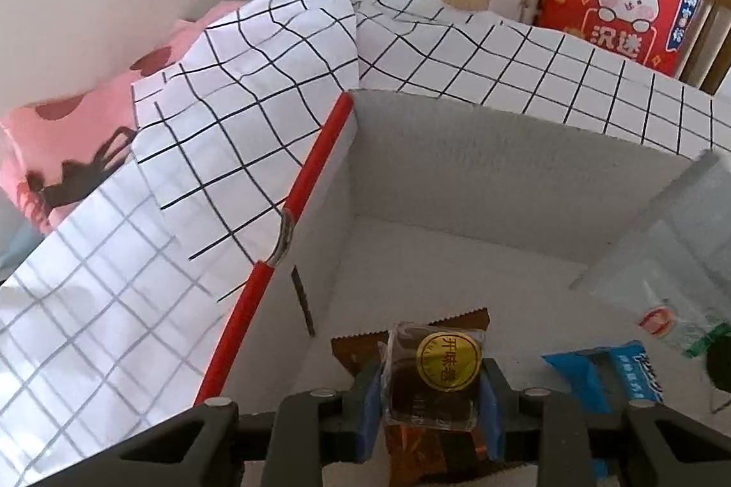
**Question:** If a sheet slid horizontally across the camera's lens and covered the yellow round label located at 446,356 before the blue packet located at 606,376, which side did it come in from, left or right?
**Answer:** Left.

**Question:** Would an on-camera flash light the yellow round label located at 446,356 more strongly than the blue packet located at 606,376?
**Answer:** Yes.

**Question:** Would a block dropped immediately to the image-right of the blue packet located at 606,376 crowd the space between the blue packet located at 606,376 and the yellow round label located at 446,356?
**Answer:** No.

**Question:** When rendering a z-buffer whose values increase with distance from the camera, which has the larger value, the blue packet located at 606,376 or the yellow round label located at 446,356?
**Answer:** The blue packet.

